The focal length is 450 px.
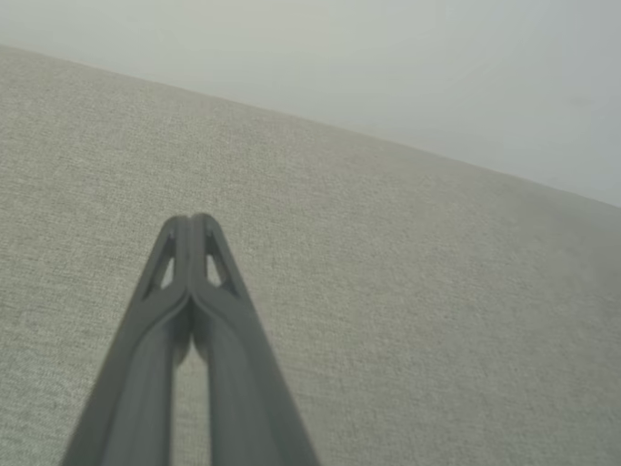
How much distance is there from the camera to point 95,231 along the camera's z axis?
0.783 ft

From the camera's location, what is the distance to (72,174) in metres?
0.27

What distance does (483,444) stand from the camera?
248 millimetres

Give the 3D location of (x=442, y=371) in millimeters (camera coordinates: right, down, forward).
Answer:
(69, 74, 268)

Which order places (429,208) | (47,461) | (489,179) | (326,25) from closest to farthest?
1. (47,461)
2. (429,208)
3. (489,179)
4. (326,25)

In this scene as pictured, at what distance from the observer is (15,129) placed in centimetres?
27.8

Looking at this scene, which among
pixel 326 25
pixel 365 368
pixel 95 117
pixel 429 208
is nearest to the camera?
pixel 365 368

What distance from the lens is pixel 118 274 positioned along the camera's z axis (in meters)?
0.22

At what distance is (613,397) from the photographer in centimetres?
30.9

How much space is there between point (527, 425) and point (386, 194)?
0.625ft

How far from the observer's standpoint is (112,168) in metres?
0.28

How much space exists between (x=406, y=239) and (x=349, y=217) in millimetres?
44

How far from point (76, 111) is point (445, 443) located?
0.33m

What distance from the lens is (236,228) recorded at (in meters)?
0.28

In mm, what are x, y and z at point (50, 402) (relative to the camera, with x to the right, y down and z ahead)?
(-104, 70, 168)

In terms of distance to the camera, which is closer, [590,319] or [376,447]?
[376,447]

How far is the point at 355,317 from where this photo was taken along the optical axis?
0.889ft

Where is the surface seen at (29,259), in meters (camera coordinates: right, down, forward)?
(-0.143, 0.015, 0.208)

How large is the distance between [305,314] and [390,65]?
50.1 centimetres

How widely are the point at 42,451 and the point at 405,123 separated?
66.3 centimetres

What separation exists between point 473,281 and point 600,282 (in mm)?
136

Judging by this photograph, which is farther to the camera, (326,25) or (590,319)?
(326,25)

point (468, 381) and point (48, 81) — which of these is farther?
point (48, 81)
